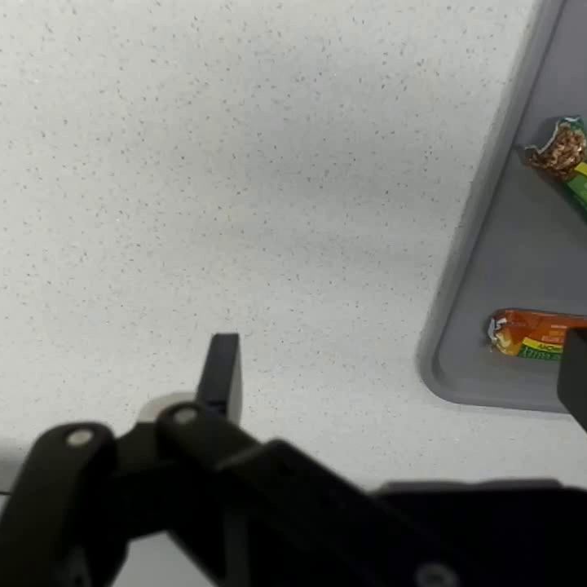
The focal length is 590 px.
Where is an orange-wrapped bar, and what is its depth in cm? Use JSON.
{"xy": [528, 333], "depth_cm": 53.2}
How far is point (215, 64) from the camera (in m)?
0.43
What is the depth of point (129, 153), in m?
0.46
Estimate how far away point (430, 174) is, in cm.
47.9
